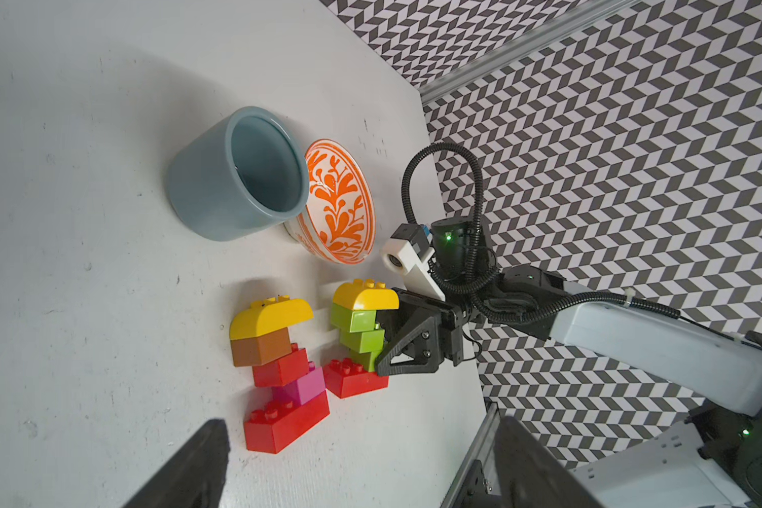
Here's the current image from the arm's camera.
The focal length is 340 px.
**Question:** Actual length of the blue-grey cup, please.
**Answer:** I'd guess 0.102 metres.

**Question:** Please report the distance between the lens and the pink brick at pixel <302, 388>.
**Answer:** Looks like 0.281 metres.

